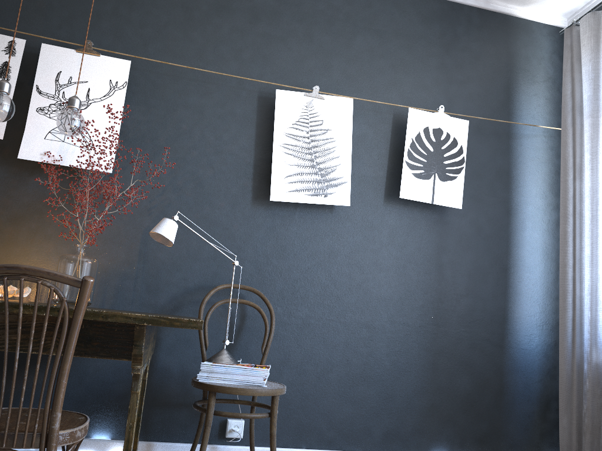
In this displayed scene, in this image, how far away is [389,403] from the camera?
2971mm

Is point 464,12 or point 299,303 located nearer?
point 299,303

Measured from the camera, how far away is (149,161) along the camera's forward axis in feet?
9.43

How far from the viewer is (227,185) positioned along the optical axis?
2.95 m

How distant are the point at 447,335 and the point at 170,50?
7.63 feet

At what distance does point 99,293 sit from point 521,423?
2552 millimetres

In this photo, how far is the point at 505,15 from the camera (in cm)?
354

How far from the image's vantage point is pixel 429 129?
10.4 feet

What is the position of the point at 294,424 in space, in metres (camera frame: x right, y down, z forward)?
(-0.03, 1.04, 2.84)

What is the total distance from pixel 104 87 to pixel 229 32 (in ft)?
2.67

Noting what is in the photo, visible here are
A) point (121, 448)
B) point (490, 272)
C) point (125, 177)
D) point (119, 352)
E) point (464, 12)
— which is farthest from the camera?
point (464, 12)

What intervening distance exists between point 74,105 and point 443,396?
248cm

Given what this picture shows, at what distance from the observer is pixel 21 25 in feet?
9.29

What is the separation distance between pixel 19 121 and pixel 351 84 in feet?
6.19

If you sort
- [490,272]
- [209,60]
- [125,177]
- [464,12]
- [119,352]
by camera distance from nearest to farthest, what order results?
[119,352], [125,177], [209,60], [490,272], [464,12]

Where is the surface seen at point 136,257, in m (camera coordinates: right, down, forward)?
(-0.88, 0.13, 2.79)

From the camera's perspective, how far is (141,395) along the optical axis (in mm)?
2213

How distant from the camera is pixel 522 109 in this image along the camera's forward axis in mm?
3463

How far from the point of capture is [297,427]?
2.84 m

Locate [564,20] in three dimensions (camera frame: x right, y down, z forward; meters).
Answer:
(1.83, -1.48, 3.61)

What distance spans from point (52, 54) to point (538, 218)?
303 cm

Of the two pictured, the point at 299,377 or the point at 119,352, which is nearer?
the point at 119,352
